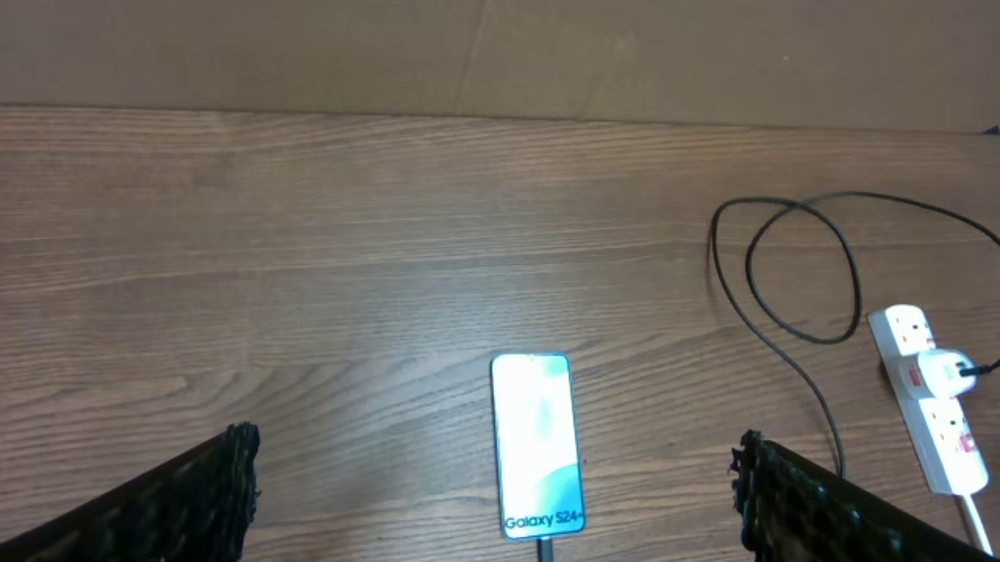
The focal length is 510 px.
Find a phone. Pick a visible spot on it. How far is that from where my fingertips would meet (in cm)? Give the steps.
Where the fingertips would meet: at (496, 461), depth ≈ 9.5 cm
Phone: at (539, 478), depth ≈ 44.9 cm
Ahead = object depth − fingertip depth = 44.9 − 9.5 = 35.4 cm
Right of the fingertips ≈ 3.5 cm
Down from the fingertips ≈ 14.1 cm
Straight-line distance = √(ahead² + right² + down²) = √(35.4² + 3.5² + 14.1²) = 38.3 cm
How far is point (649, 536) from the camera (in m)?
0.465
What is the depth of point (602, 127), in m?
0.594
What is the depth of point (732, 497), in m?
0.496
